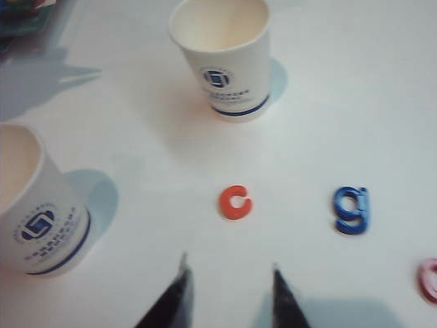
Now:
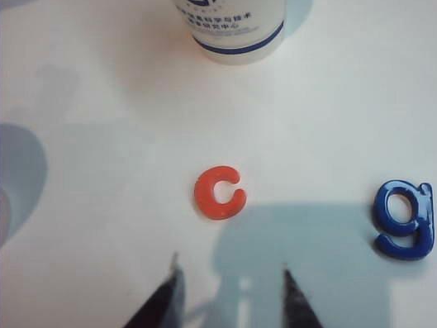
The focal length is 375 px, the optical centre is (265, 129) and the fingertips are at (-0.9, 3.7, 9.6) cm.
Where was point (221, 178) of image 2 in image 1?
[235, 193]
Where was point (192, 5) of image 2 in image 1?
[213, 87]
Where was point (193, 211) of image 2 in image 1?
[218, 216]
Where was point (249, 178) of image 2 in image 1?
[253, 192]
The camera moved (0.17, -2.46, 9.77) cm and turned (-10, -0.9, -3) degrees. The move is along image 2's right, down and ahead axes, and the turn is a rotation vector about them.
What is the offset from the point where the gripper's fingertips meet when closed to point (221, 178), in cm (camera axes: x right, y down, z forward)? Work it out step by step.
In image 1: (235, 193)
Lens distortion: small
Corrected for the turn = (235, 193) rotated by (10, 0.9, 3) degrees = (240, 125)
Disparity in y = 125 - 178 = -53 px
Pixels from centre = 125 - 129 = -4 px
Depth = (focal length · move down - pixels from centre · move ahead) / disparity = (375 · (-2.46) - (-4) · 9.77) / (-53) = (-922.5 - (-39.08)) / (-53) = -883.42 / (-53) = 16.7 cm
Right of the camera = (x - centre x) · depth / focal length = (221 - 265) · 16.7 / 375 = -2.0 cm
Down from the camera = (y - centre y) · depth / focal length = (178 - 129) · 16.7 / 375 = 2.2 cm
From the fingertips = (right, down, depth) - fingertips = (-2.0, 2.2, 16.7) - (-0.9, 3.7, 9.6) = (-1.1, -1.5, 7.1) cm
Between the fingers? no
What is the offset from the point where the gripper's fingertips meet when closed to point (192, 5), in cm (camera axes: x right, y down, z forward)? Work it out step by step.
In image 1: (213, 87)
Lens distortion: small
Corrected for the turn = (213, 87) rotated by (10, 0.9, 3) degrees = (221, 16)
Disparity in x = 221 - 192 = 29 px
Pixels from centre = 221 - 265 = -44 px
Depth = (focal length · move right - pixels from centre · move ahead) / disparity = (375 · 0.17 - (-44) · 9.77) / 29 = (63.75 - (-429.88)) / 29 = 493.63 / 29 = 17.0 cm
Right of the camera = (x - centre x) · depth / focal length = (192 - 265) · 17.0 / 375 = -3.3 cm
Down from the camera = (y - centre y) · depth / focal length = (5 - 129) · 17.0 / 375 = -5.6 cm
From the fingertips = (right, down, depth) - fingertips = (-3.3, -5.6, 17.0) - (-0.9, 3.7, 9.6) = (-2.4, -9.3, 7.4) cm
Between the fingers? no
